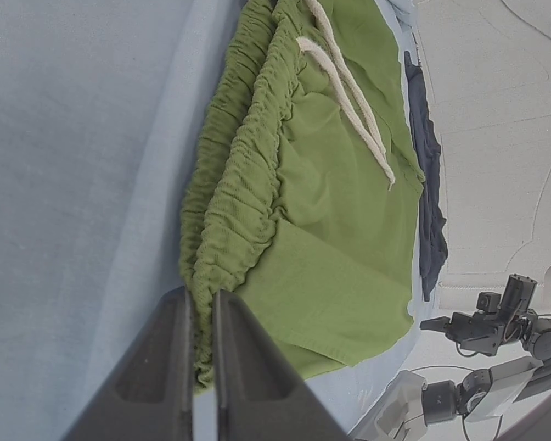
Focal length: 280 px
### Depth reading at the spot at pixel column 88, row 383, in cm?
7.6 cm.

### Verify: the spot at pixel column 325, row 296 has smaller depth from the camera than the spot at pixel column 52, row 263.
No.

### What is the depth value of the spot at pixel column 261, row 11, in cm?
12.0 cm.

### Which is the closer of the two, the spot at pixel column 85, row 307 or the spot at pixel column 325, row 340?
The spot at pixel column 85, row 307.

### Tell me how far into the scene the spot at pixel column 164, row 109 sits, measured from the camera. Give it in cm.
9.3 cm.

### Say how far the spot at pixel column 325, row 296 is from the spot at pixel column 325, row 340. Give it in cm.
3.9 cm.

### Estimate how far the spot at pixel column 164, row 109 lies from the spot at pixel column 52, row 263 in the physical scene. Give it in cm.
6.6 cm.

